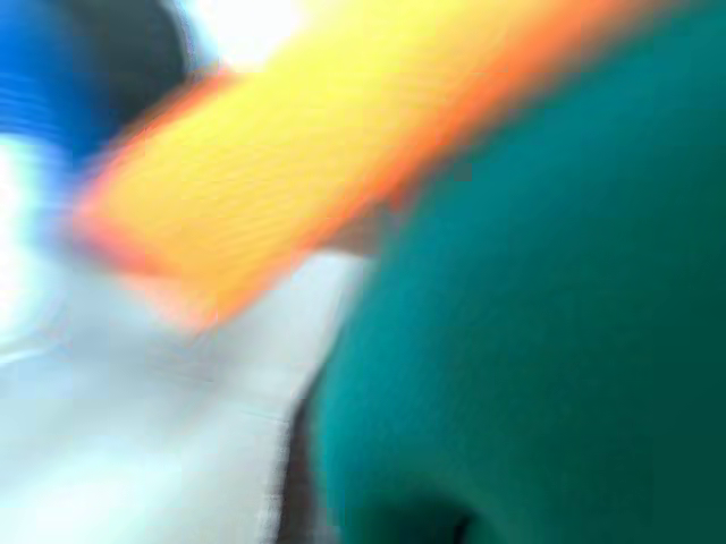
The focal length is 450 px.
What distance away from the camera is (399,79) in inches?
2.94

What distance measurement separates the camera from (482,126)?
0.063 metres

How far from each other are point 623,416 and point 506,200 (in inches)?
1.03

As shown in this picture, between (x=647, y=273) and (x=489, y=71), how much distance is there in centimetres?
3.9

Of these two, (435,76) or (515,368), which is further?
(435,76)

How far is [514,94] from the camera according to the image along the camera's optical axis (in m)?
0.062

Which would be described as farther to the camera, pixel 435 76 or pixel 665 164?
pixel 435 76

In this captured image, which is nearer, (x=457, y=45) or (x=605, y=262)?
(x=605, y=262)

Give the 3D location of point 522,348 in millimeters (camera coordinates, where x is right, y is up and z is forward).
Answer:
(18, -9, 50)

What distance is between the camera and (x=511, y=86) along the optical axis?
6.3cm

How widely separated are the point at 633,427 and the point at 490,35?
0.057 metres

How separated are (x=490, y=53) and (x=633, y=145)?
30 mm

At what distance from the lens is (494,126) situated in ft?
0.198

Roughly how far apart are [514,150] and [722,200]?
0.071 ft

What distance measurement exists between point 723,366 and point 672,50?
3.4cm

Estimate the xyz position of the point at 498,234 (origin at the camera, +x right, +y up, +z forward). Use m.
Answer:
(0.016, 0.004, 0.051)

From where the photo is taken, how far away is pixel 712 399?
0.131 feet

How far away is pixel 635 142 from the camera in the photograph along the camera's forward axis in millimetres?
47

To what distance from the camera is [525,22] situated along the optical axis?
0.065 meters

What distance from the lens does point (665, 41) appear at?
0.049 m

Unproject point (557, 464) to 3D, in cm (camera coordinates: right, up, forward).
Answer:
(2.3, -2.2, 5.0)
